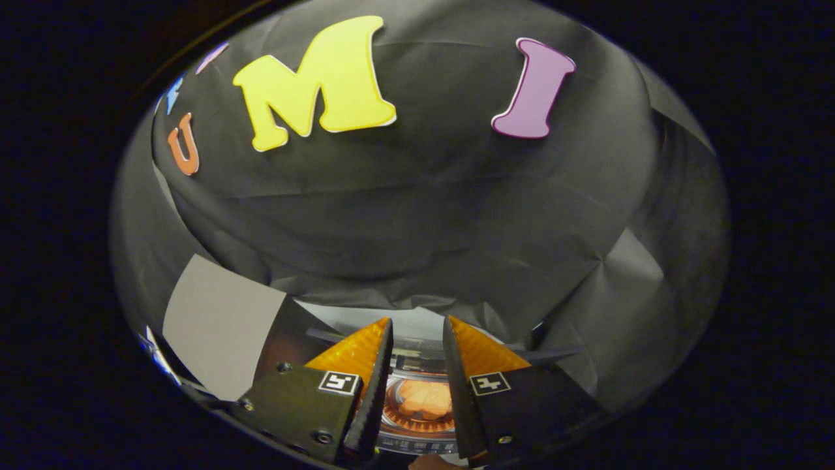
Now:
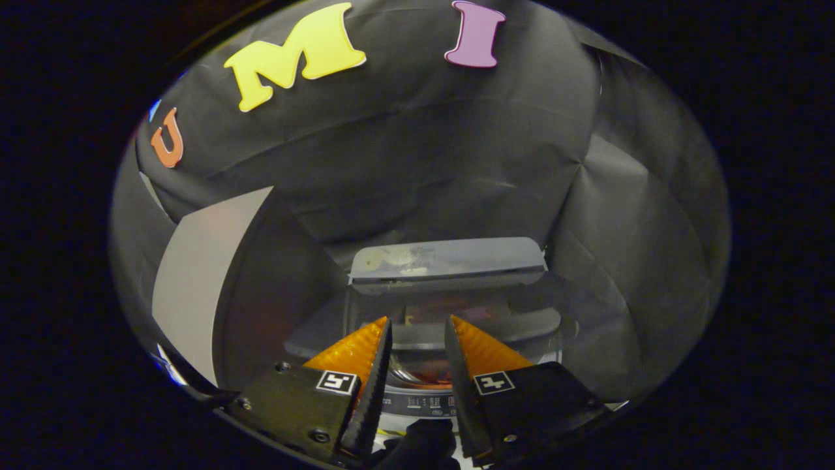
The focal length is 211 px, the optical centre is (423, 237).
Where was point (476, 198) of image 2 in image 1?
[488, 269]
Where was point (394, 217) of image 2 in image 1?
[404, 270]
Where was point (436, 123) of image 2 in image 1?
[464, 198]
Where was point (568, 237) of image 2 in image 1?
[566, 320]
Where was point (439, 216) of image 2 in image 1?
[448, 277]
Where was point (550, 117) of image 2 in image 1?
[586, 207]
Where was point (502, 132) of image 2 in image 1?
[531, 215]
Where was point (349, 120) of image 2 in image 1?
[371, 184]
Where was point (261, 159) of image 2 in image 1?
[276, 200]
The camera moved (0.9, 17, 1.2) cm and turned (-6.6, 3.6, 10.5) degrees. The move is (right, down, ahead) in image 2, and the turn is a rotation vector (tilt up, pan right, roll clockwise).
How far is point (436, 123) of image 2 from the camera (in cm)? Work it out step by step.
In image 1: (464, 198)
Lens distortion: too large to triangulate
Depth: about 48.2 cm
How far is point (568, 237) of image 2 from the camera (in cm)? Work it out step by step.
In image 1: (566, 320)
Lens distortion: too large to triangulate
Depth: about 58.1 cm
